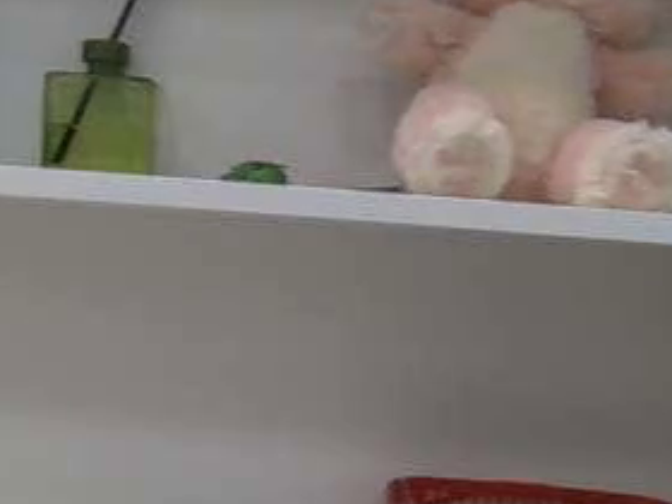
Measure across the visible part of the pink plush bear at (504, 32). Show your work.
Real size ≈ 21.0 cm
Opposite edges: (372, 23), (647, 43)
Size in pixels = sqrt((647 - 372)^2 + (43 - 23)^2) = 276 px
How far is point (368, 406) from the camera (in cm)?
81.8
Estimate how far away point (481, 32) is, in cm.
69.1
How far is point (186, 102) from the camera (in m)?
0.80
